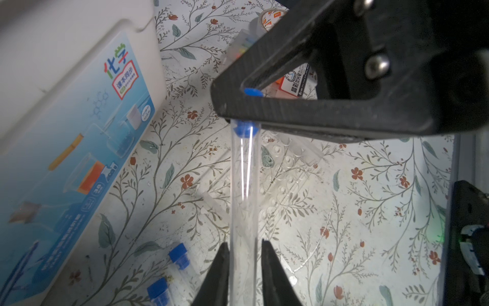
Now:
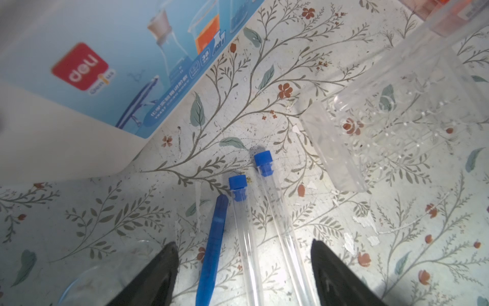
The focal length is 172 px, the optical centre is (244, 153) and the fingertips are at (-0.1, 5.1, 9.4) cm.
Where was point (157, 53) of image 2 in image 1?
[29, 227]
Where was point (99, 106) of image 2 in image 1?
out of view
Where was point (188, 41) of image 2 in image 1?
[69, 196]
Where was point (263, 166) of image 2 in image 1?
[178, 261]
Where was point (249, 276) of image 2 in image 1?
out of view
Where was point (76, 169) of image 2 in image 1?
out of view
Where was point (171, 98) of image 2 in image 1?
[66, 240]
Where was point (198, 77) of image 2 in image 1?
[98, 203]
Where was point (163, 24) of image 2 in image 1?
[27, 209]
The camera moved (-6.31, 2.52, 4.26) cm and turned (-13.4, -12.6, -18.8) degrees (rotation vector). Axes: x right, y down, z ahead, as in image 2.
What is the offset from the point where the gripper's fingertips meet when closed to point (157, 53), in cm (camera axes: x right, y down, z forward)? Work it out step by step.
In image 1: (29, 227)
Lens distortion: small, but non-square pixels can throw off triangulation
Estimated depth ~ 9.6 cm
Right of the camera ~ -4.9 cm
Down from the camera ~ -5.2 cm
Offset = (right, down, depth) - fingertips = (-4.9, -5.2, 9.6) - (-0.1, 5.1, 9.4) = (-4.8, -10.3, 0.2) cm
Would the fingertips close on that exact spot? no
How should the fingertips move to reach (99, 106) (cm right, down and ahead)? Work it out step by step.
In image 1: out of view, so can't triangulate
Estimated depth ~ 8.6 cm
Right of the camera ~ -7.3 cm
Down from the camera ~ -2.2 cm
Offset = (right, down, depth) - fingertips = (-7.3, -2.2, 8.6) - (-0.1, 5.1, 9.4) = (-7.2, -7.3, -0.8) cm
Would the fingertips close on that exact spot? no
